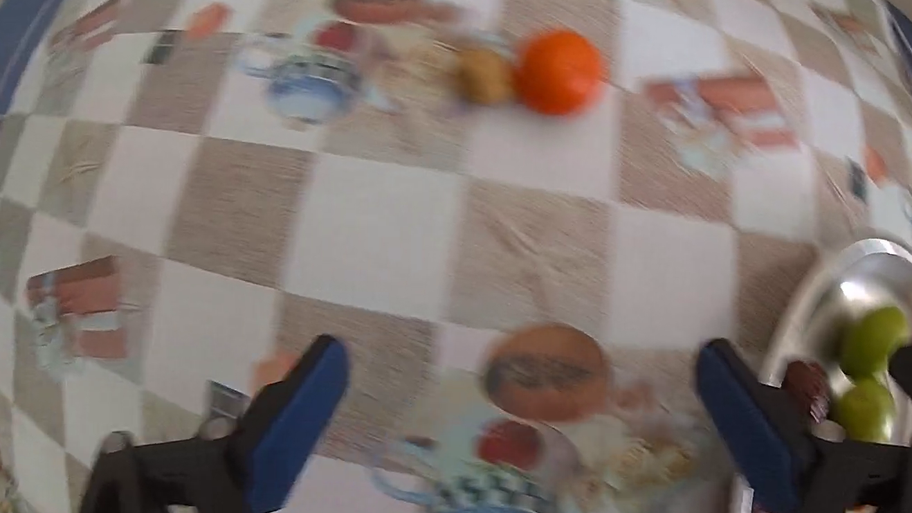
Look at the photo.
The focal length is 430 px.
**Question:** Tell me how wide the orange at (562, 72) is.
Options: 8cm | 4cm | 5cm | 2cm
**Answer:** 4cm

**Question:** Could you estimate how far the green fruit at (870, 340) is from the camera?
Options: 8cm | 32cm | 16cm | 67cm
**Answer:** 16cm

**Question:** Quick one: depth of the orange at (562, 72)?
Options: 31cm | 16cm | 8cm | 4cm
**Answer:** 16cm

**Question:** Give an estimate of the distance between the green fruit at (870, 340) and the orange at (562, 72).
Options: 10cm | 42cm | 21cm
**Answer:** 21cm

